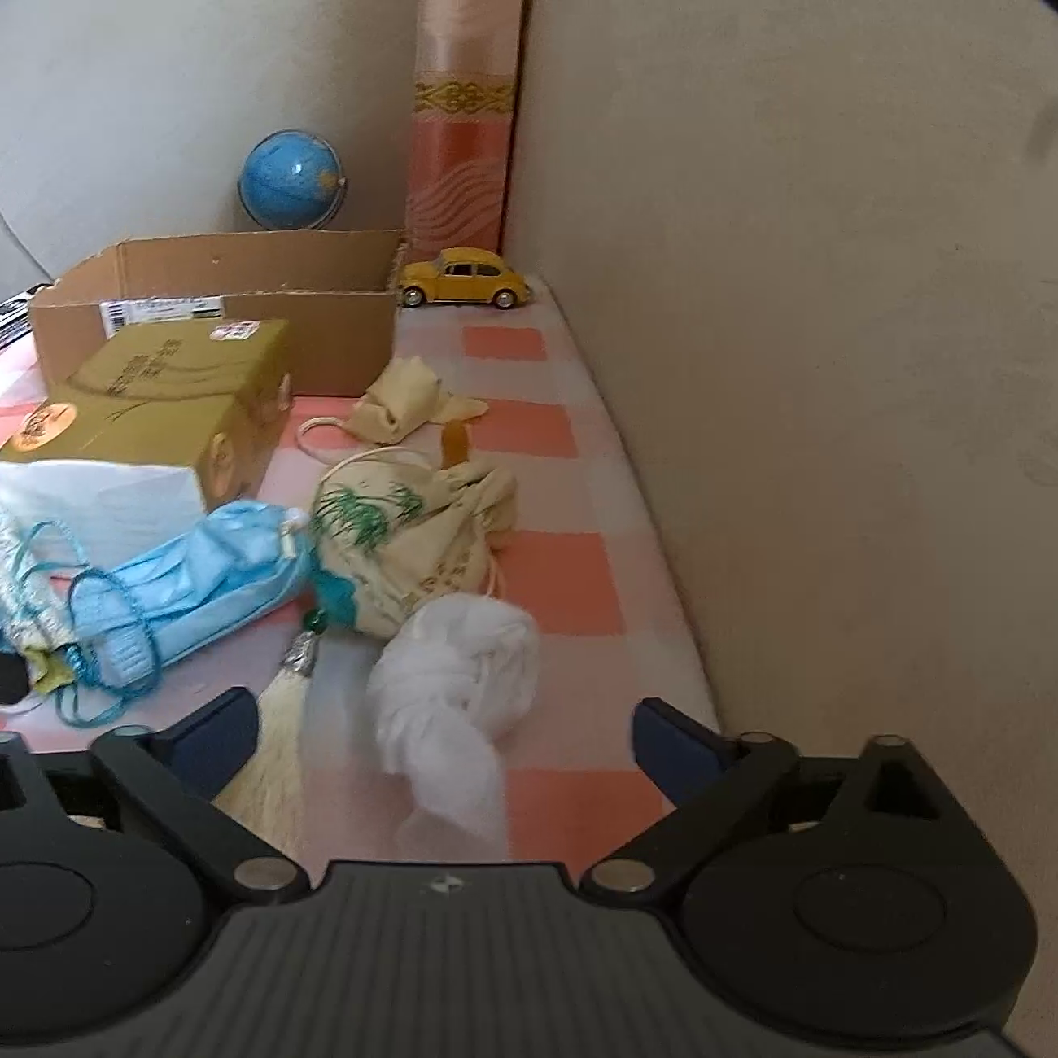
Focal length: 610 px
The estimated width of the knotted white cloth is 1.6 inches.
Of the pair the globe and the yellow toy car, the one farther out is the globe.
Measured from the camera, the farther of the knotted white cloth and the cream embroidered pouch is the cream embroidered pouch.
